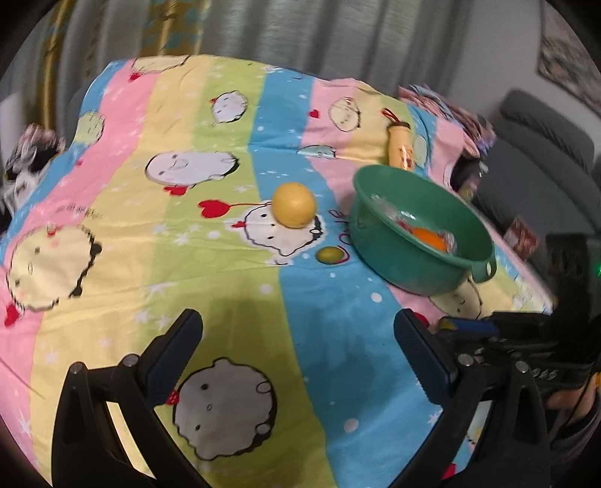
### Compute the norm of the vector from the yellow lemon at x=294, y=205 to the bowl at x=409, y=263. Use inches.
5.5

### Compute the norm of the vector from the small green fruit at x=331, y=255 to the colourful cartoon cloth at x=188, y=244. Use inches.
5.9

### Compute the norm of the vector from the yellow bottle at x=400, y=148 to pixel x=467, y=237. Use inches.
13.3

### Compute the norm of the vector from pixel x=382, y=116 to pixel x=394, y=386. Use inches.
24.7

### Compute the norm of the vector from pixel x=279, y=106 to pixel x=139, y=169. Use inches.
12.8

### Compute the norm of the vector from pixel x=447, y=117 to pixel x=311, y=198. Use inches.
29.0

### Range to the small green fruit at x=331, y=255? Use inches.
9.4

